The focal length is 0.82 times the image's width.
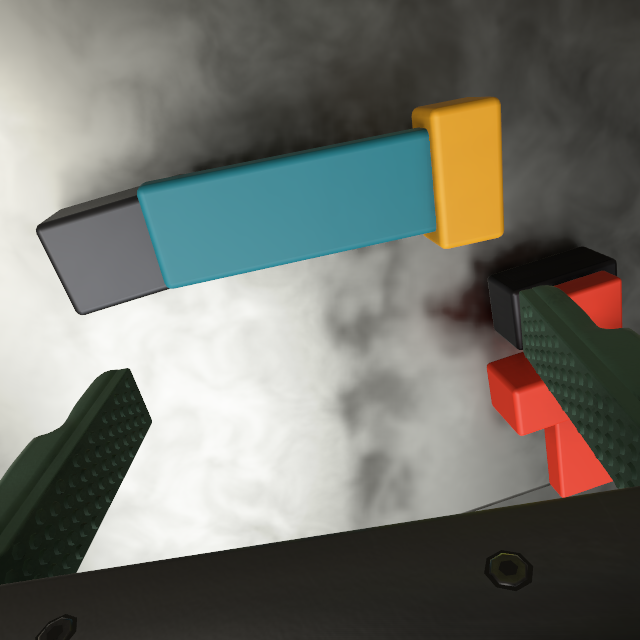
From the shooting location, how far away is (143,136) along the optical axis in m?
0.363

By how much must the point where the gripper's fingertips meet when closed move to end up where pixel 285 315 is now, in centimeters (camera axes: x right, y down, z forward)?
(-2.9, -1.5, 28.0)

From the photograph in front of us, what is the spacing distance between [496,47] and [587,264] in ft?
0.585

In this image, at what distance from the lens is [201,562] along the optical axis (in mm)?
64

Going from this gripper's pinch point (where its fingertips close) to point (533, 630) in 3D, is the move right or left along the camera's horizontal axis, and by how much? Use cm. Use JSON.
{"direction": "right", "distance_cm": 1.8}

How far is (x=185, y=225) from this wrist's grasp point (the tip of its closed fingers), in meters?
0.188

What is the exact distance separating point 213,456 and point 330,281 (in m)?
0.190

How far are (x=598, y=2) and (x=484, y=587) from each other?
1.492 feet

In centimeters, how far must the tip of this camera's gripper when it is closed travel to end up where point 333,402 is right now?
32.6

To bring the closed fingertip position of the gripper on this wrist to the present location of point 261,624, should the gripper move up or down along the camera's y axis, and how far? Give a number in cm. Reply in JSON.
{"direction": "down", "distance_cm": 2.0}

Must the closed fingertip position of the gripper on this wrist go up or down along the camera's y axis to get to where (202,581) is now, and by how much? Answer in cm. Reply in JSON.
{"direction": "down", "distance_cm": 1.9}

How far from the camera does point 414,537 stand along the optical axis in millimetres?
61

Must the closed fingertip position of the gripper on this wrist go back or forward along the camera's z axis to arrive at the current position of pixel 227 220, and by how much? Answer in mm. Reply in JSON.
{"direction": "forward", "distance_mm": 160}

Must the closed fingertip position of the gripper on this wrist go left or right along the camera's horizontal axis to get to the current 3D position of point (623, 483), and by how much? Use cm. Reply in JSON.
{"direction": "right", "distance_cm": 5.5}

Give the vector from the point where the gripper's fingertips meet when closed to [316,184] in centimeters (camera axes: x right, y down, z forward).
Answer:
(-0.3, -9.2, 16.1)

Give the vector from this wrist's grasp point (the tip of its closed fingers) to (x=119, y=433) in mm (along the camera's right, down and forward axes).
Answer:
(-55, 19, -11)

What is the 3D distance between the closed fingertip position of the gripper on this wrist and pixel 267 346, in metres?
0.291

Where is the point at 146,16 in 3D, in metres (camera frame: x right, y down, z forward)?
(-0.110, -0.193, 0.337)

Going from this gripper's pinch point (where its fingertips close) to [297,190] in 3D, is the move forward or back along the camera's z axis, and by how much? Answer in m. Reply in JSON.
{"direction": "forward", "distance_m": 0.161}

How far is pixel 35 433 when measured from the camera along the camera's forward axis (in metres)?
0.434
